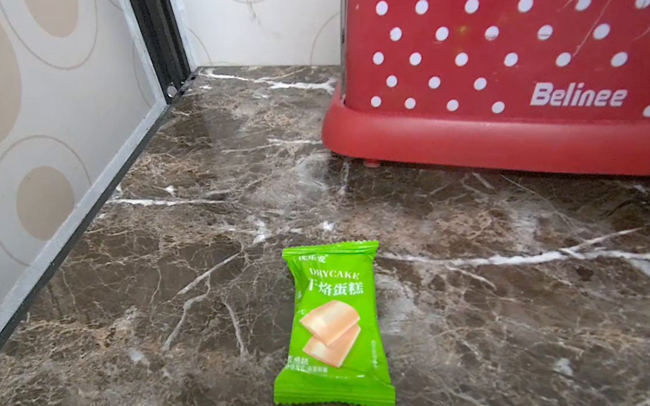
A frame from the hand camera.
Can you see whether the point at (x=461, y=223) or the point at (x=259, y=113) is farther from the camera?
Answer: the point at (x=259, y=113)
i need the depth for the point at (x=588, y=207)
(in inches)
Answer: 9.9 in
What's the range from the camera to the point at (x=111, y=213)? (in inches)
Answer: 10.6 in
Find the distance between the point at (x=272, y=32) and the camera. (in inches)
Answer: 17.1 in
